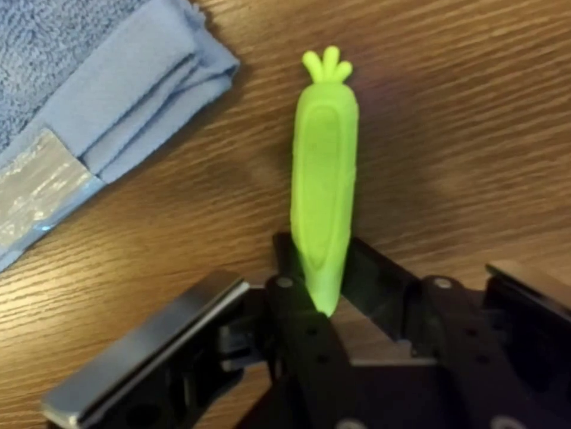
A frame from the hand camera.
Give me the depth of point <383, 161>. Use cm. Approx. 15.2 cm
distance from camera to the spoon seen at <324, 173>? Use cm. Approx. 14.2 cm
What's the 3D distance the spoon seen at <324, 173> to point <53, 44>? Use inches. Approx. 3.8 in
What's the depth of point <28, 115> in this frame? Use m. Approx. 0.143 m
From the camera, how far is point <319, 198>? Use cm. Approx. 14.5 cm
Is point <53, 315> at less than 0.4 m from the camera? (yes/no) Yes
